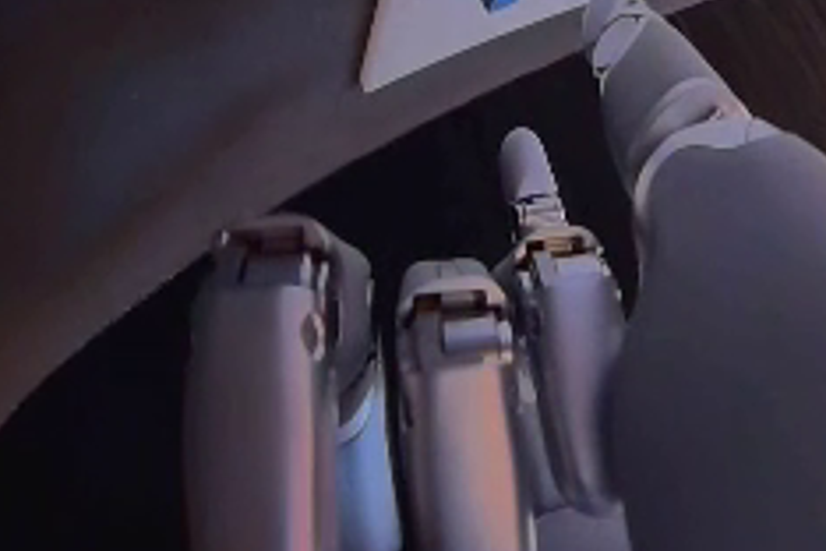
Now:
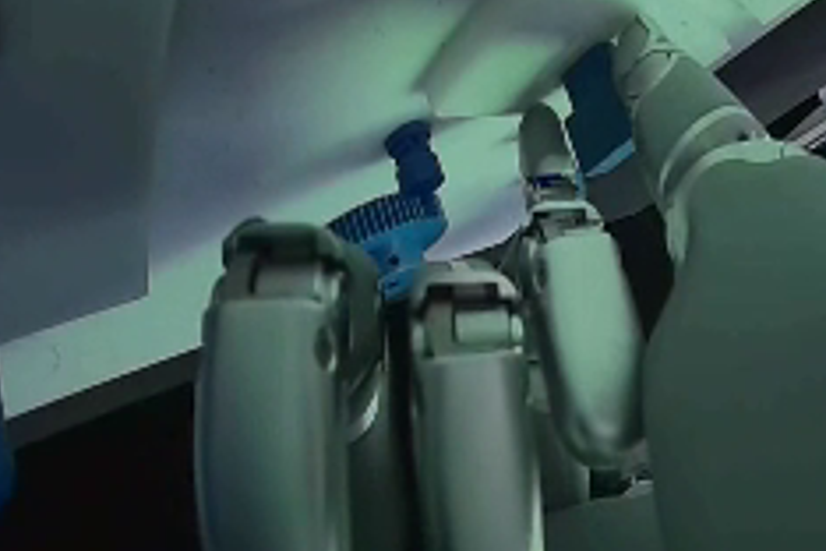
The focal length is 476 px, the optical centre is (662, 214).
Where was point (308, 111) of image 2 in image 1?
out of view
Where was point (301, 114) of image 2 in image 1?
out of view
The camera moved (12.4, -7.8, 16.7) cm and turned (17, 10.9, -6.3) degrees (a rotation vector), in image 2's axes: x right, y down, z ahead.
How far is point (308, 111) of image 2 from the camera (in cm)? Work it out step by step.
Same point in image 1: out of view, so can't triangulate
Depth by eye ~ 8.9 cm
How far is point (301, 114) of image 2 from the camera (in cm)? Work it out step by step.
Same point in image 1: out of view, so can't triangulate
Depth by eye ~ 8.9 cm
